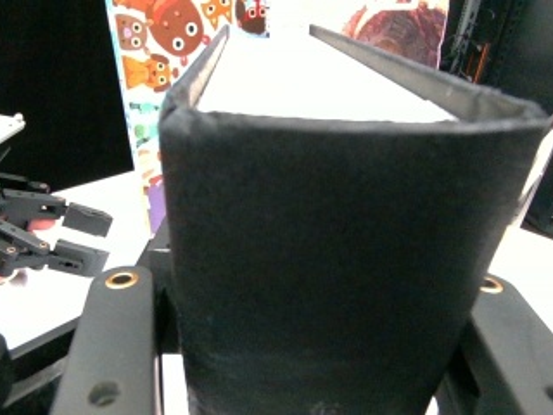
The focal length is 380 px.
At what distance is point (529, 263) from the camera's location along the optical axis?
1.223ft

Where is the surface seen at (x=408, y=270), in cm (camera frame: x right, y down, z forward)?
(1.7, 0.8, 5.0)

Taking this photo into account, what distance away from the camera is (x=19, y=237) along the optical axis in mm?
240

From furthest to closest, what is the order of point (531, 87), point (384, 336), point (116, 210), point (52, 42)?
point (531, 87) > point (52, 42) > point (116, 210) > point (384, 336)

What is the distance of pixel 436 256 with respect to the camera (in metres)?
0.049

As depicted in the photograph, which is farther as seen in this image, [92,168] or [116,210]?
[92,168]

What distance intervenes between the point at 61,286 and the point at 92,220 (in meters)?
0.065

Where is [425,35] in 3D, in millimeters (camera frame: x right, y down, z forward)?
(136, -158, 353)

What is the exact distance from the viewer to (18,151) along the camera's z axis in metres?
1.037

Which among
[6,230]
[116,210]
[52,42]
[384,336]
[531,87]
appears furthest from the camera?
[531,87]

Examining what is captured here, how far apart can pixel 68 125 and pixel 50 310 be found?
0.999 metres

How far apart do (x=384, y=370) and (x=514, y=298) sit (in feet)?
0.106

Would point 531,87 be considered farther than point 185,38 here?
Yes

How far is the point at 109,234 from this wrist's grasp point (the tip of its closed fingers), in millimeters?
328

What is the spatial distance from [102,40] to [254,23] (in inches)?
39.40

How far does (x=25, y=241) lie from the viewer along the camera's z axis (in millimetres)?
241

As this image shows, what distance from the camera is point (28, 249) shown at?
242mm

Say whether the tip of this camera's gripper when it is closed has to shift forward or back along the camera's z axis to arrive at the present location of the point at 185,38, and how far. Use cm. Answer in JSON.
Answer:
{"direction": "forward", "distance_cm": 17.2}

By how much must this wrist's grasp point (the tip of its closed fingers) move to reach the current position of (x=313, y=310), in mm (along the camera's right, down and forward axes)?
(4, 8, -60)

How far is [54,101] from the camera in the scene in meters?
1.063

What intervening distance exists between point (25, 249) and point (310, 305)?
256 mm

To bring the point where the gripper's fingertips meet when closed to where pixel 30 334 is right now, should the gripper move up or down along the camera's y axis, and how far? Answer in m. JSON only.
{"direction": "down", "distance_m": 0.089}

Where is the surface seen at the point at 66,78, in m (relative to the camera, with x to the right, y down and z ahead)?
(-0.622, -0.382, 1.066)

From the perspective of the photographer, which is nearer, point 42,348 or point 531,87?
point 42,348

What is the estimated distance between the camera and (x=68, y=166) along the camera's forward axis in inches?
45.30

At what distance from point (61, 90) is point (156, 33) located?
39.20 inches

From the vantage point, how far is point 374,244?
0.047 metres
